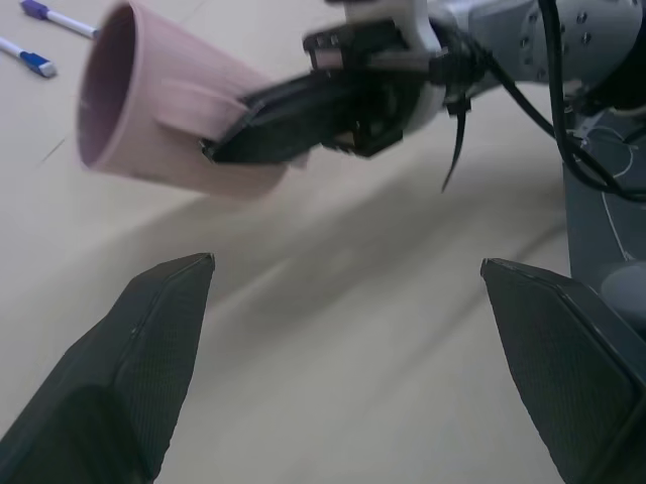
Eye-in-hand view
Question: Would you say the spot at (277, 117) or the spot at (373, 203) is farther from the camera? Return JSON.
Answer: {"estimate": "spot at (373, 203)"}

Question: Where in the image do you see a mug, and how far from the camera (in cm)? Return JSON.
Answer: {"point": [167, 125], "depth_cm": 17}

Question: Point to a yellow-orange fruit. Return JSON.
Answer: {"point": null}

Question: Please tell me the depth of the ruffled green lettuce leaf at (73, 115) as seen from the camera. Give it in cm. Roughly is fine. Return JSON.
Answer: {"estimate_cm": null}

